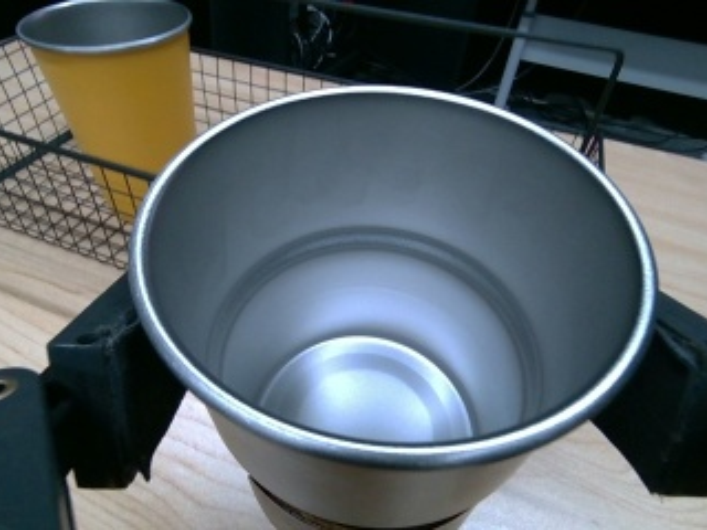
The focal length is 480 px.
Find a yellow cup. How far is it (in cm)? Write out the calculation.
Position in the image: (118, 111)
Endpoints: (52, 89), (191, 84)
Size in the image = √((191 - 52)² + (89 - 84)²) = 139 px
True size ≈ 6.8 cm
Distance = focal length · true size / size in the image = 480 · 6.8 / 139 = 23.5 cm
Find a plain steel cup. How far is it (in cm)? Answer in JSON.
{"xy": [394, 270], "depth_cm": 12.2}
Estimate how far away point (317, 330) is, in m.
0.132
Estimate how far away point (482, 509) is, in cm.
19.0
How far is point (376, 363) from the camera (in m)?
0.132
